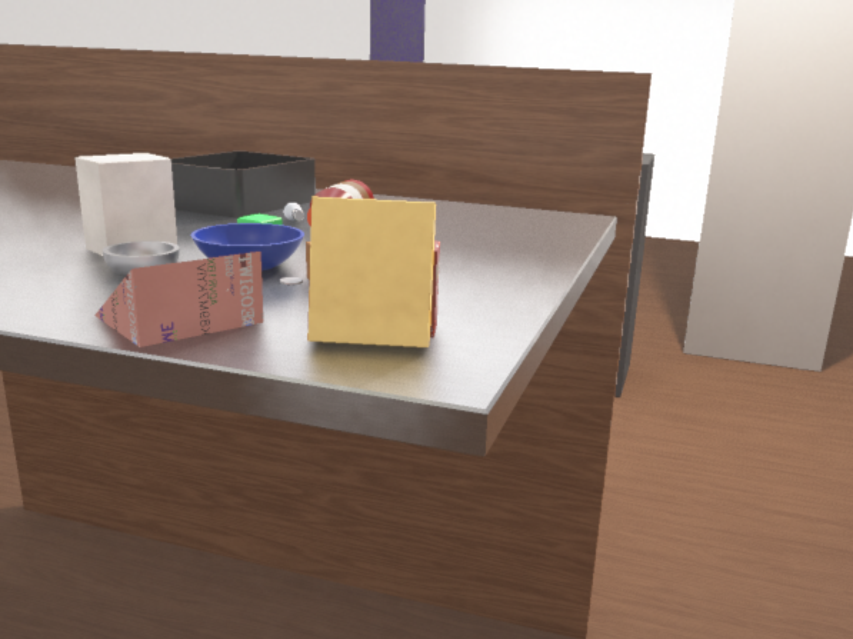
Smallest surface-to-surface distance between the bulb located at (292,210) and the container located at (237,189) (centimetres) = 4.5
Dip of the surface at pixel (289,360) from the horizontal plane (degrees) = 0
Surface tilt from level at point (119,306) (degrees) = 90
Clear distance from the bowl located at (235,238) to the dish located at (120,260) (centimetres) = 1.4
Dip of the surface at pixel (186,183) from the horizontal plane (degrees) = 90
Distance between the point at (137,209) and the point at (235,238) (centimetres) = 8.9
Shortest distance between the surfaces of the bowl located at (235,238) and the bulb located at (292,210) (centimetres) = 14.3
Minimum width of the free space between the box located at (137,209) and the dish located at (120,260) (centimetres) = 2.0
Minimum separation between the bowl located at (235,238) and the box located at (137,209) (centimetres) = 4.9
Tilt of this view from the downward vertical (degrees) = 72
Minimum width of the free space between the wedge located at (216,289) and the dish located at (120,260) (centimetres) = 7.8
